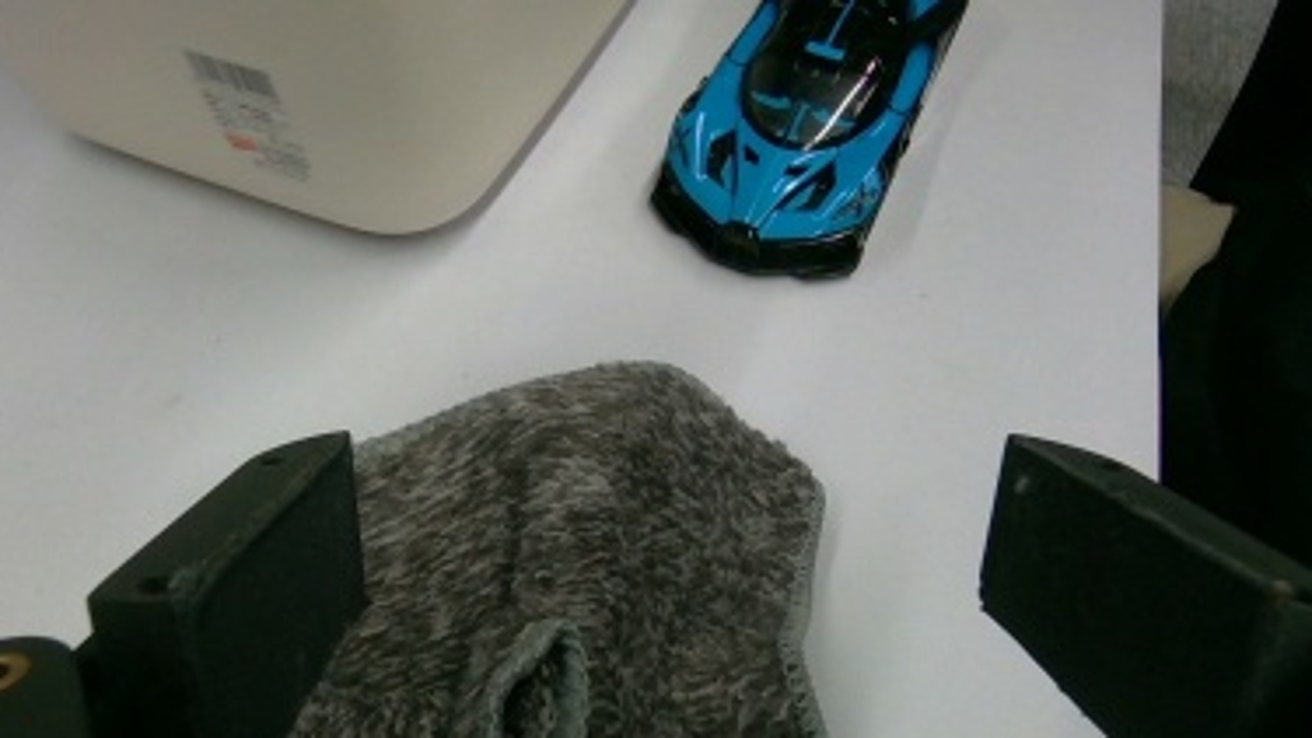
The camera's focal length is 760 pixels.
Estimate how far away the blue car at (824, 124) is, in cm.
23.6
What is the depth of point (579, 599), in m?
0.122
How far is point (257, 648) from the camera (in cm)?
7.2
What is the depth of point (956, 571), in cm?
18.4
